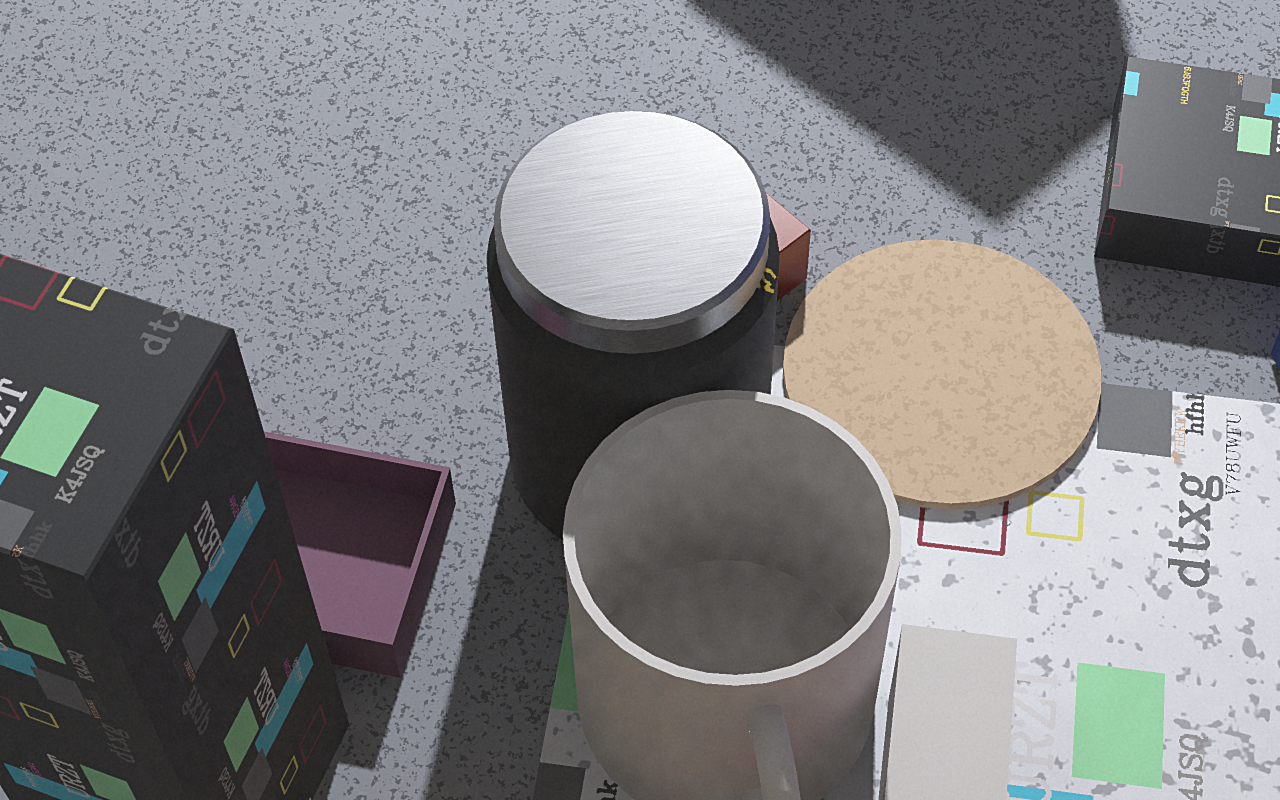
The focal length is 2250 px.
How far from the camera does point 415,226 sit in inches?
30.84

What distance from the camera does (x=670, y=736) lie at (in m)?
0.61

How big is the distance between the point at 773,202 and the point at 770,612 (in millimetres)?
144

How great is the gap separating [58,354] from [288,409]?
0.801 feet

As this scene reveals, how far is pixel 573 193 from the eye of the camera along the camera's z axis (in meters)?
0.62

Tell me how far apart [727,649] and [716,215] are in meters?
0.14

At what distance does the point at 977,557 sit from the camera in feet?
2.32

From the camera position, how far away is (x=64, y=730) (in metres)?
0.56

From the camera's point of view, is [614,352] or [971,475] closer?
[614,352]

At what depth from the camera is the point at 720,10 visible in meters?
0.84

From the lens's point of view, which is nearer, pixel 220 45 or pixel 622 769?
pixel 622 769

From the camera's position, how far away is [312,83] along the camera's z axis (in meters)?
0.82

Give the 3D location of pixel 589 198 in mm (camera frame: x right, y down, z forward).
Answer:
(-14, -56, 623)

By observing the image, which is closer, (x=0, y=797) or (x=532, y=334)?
(x=532, y=334)

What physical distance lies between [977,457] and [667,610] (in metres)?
0.11

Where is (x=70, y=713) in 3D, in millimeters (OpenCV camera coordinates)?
(-138, 76, 544)

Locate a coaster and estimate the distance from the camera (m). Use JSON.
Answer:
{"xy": [947, 369], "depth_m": 0.741}

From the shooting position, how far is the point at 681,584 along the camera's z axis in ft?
2.29
